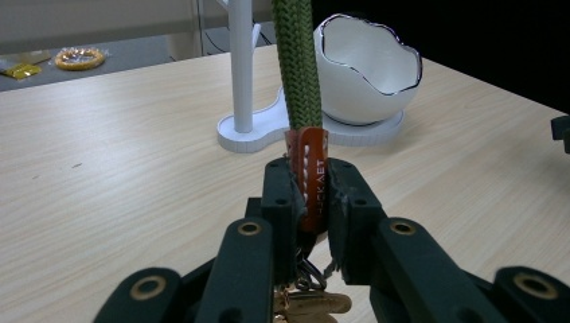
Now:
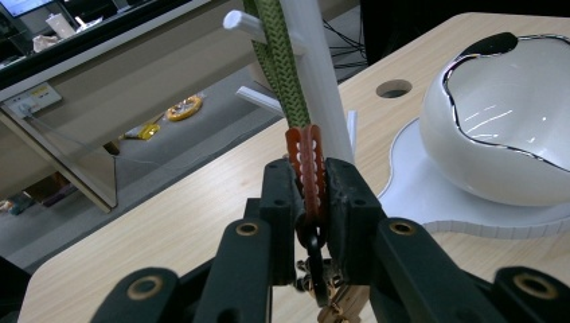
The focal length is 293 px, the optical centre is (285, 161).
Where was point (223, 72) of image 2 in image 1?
[139, 30]
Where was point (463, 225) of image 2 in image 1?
hidden
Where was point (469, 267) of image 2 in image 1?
hidden
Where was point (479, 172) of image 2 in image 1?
[329, 86]
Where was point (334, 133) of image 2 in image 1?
[242, 16]
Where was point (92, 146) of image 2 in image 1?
out of view
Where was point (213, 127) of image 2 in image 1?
hidden
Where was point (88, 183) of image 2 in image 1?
out of view
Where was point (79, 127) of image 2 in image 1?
out of view
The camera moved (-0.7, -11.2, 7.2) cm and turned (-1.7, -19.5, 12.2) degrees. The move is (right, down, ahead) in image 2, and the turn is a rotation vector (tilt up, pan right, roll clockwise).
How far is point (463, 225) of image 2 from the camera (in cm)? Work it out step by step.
Match in image 1: hidden, so can't triangulate
Depth by eye ≈ 23.3 cm
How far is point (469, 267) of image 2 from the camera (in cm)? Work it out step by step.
Match in image 1: hidden, so can't triangulate
Depth by eye ≈ 21.9 cm
